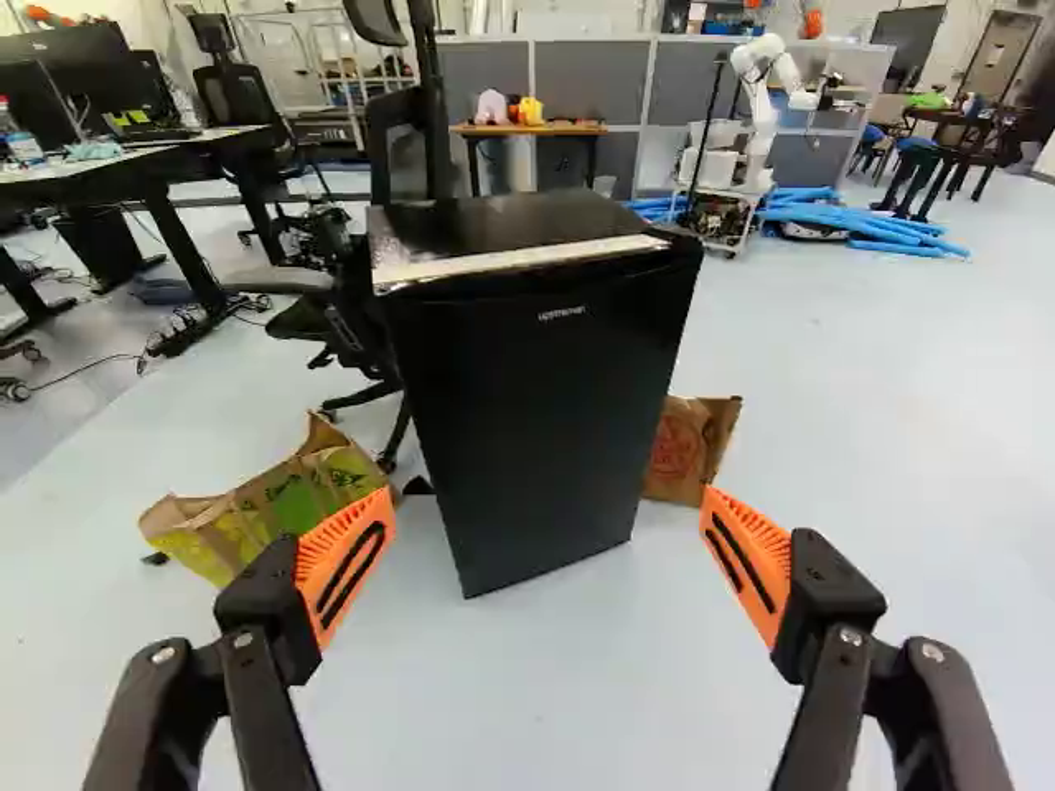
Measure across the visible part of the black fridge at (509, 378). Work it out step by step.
Physical span ≈ 44.4 cm
Edge pixels: (412, 404), (681, 333)
Apparent span = √((681 - 412)² + (404 - 333)²) = 278 px
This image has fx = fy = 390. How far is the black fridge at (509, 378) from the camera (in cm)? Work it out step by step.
Distance from the camera = focal length × physical span / apparent span = 390 × 44.4 / 278 = 62.3 cm
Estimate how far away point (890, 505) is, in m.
1.172
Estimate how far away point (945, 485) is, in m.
1.223
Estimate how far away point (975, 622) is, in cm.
91.2
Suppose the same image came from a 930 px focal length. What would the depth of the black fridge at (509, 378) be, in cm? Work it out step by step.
Distance from the camera = focal length × physical span / apparent span = 930 × 44.4 / 278 = 148.5 cm
